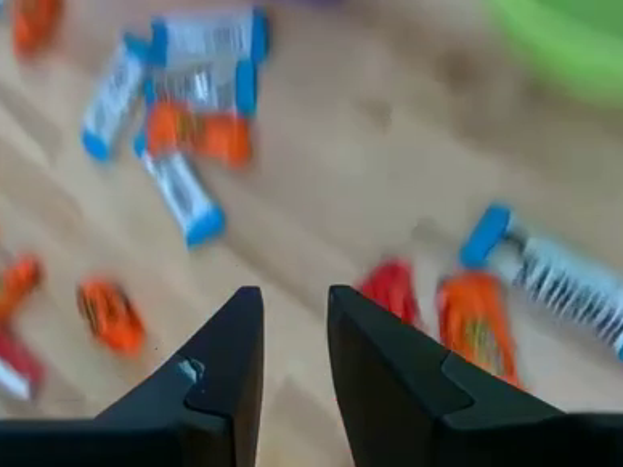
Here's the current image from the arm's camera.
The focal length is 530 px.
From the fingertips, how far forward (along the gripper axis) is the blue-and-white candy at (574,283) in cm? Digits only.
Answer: 12.6
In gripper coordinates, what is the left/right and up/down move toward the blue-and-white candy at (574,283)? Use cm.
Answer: 14.0 right, then 5.6 down
